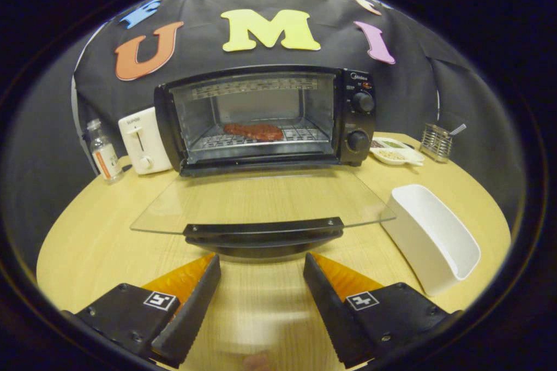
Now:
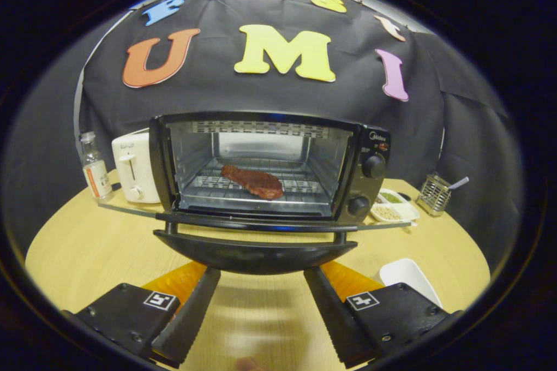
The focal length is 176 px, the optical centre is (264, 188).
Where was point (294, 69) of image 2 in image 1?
[280, 42]
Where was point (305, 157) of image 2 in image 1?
[303, 112]
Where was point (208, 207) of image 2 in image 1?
[215, 158]
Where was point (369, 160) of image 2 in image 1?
[356, 95]
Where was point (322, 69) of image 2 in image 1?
[306, 39]
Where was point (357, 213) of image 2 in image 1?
[357, 147]
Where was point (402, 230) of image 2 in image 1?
[410, 171]
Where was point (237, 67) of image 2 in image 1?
[225, 47]
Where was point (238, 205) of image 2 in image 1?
[242, 152]
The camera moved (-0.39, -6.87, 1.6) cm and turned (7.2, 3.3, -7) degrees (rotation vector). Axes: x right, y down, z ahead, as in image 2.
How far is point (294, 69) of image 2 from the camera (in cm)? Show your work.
Same point in image 1: (280, 42)
Lens distortion: too large to triangulate
Depth by eye ≈ 46.6 cm
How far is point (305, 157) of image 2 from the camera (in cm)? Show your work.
Same point in image 1: (303, 112)
Lens distortion: too large to triangulate
Depth by eye ≈ 43.7 cm
